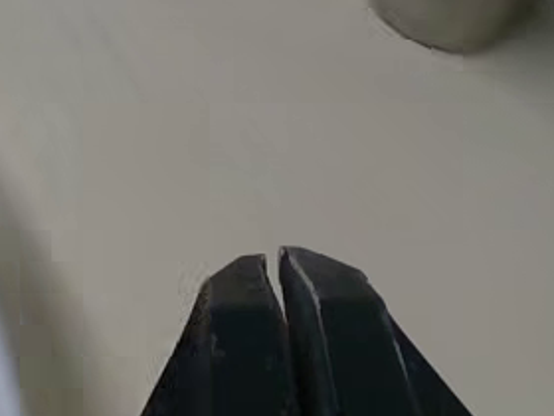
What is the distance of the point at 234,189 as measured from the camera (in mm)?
304

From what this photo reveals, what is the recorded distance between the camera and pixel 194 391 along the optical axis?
69 millimetres

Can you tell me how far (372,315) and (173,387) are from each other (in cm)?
2.1

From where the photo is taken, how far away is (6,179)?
0.279 m

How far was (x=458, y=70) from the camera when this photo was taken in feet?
1.255

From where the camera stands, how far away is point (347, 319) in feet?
0.249

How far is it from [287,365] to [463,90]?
1.059 ft

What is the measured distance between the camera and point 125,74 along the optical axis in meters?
0.326

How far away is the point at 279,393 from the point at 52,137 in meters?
0.248

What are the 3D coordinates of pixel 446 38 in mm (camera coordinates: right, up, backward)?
(80, 81, -378)

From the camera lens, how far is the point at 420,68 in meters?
0.379

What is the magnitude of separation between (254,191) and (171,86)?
0.205 feet

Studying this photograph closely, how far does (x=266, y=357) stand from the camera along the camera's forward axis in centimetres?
7.1

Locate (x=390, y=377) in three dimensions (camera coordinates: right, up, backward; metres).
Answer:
(0.010, -0.015, -0.070)

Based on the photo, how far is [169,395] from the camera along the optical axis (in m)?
0.072

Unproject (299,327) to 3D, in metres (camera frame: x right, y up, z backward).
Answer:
(0.002, -0.012, -0.077)

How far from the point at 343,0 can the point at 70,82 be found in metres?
0.154
